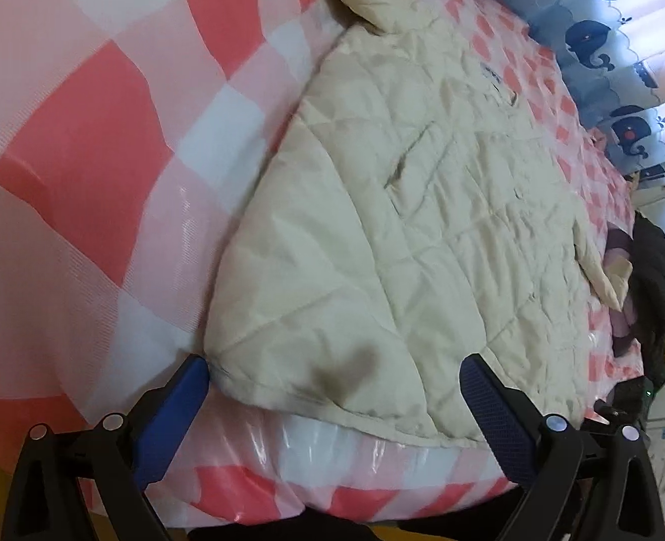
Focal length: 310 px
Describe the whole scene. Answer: A cream quilted jacket lies spread out on a red or pink and white checked cover, with its hem towards the camera. Two black gripper jaws with dark blue inner pads reach in at the bottom. A light blue curtain with dark blue animal shapes hangs at the top right, and some dark items are at the right edge.
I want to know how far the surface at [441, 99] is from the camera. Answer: 27 cm
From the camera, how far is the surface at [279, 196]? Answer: 14 cm
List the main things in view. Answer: Quilted garment, checked cover, patterned curtain, gripper jaws, dark items at the right
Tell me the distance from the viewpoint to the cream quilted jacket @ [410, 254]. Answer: 20 cm
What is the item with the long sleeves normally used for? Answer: Wearing to keep warm
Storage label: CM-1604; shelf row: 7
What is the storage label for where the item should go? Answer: CM-1604
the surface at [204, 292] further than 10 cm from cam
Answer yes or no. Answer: yes
